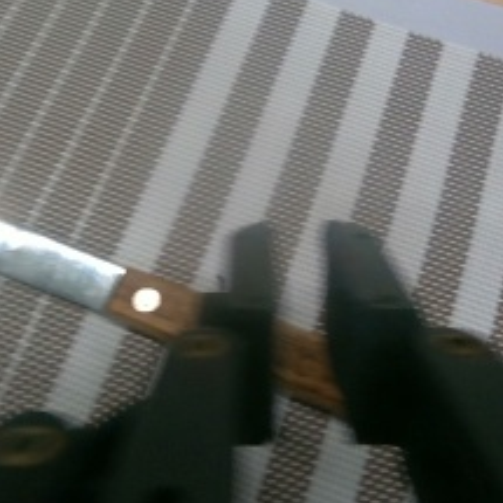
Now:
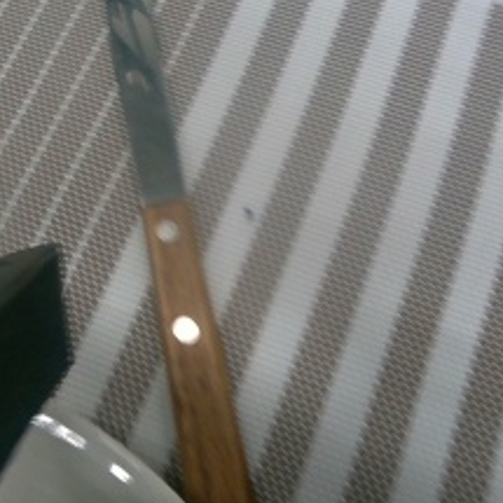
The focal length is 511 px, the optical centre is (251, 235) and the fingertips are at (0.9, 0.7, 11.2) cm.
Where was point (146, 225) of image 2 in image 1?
[111, 313]
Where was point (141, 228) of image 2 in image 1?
[106, 317]
